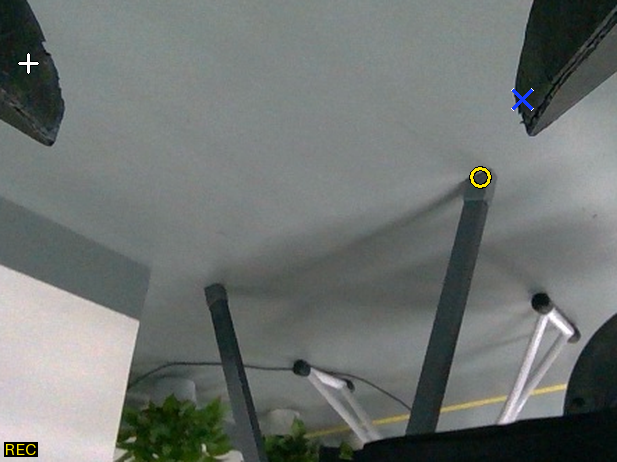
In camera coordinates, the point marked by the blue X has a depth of 96 mm.
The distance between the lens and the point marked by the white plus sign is 94 mm.
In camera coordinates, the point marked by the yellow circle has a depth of 932 mm.
